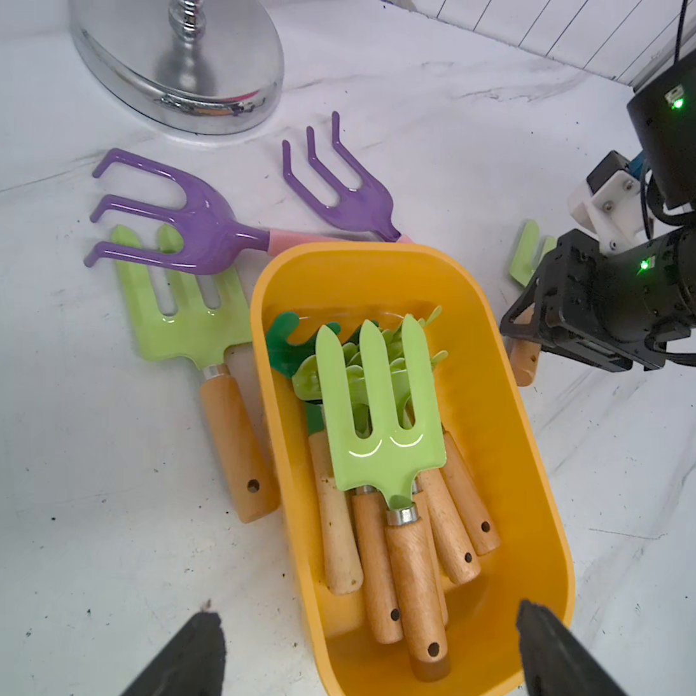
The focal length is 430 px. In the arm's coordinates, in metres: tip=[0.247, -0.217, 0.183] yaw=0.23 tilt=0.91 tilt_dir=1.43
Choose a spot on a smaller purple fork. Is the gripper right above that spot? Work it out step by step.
Smaller purple fork: pixel (362, 210)
Where the gripper would land: (230, 583)
Offset right in the picture ≈ 0.077 m
Offset up in the picture ≈ 0.258 m
Picture right, in the arm's axes = (cos(yaw), sin(yaw)) = (cos(0.23), sin(0.23)) = (0.974, 0.228)
Picture up, in the arm's axes = (-sin(yaw), cos(yaw)) = (-0.228, 0.974)
Move = offset right × picture right + offset up × picture up = 0.077 × (0.974, 0.228) + 0.258 × (-0.228, 0.974) = (0.016, 0.269) m
New position = tip + move = (0.247, -0.217) + (0.016, 0.269) = (0.263, 0.052) m
Length of the move = √(0.016² + 0.269²) = 0.269 m
Lined up (within 0.02 m)? 0.269 ≥ 0.02, so no
